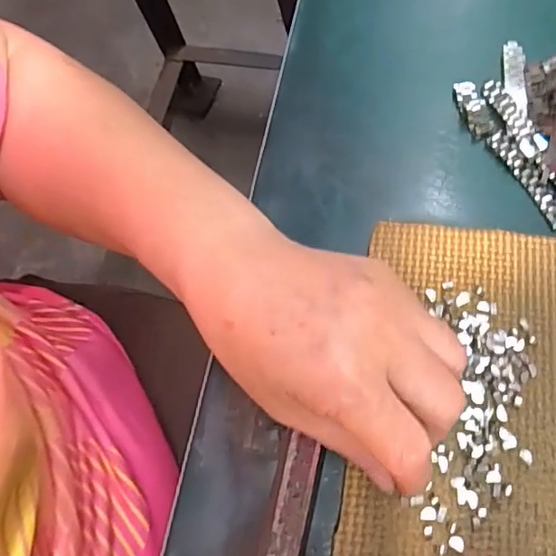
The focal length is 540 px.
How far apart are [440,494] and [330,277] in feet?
0.378

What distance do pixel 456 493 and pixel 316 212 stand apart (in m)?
0.161

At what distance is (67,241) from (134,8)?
0.981 metres

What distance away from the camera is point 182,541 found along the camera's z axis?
27.2 centimetres

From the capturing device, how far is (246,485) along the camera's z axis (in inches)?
10.82

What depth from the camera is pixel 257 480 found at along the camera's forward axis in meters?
0.273

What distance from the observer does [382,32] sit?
0.346 metres

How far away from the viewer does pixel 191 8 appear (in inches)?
52.39

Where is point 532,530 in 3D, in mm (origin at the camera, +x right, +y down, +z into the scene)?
(117, 114, 238)

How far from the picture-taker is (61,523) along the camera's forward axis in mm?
316

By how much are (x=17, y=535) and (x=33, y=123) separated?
19.5 cm

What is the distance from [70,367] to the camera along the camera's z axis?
0.378 metres

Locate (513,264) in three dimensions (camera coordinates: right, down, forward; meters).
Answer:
(0.129, -0.008, 0.273)

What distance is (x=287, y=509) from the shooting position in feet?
0.822

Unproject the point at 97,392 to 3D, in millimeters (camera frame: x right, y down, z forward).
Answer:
(-106, 69, 378)

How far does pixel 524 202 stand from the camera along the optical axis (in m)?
0.290
